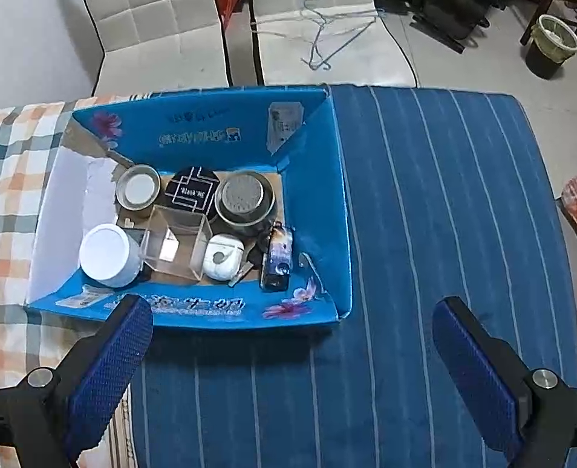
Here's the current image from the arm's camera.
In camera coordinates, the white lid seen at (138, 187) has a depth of 450 millimetres.
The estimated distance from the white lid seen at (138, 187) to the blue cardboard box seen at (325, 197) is 243 millimetres.
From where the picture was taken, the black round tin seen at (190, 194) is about 445 millimetres away.
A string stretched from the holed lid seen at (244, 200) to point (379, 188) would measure 181 millimetres.
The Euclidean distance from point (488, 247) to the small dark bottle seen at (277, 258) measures 277 millimetres.
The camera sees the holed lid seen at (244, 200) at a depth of 404 millimetres.
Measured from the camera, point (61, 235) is 387 millimetres away.
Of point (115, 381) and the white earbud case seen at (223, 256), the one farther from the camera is the white earbud case seen at (223, 256).
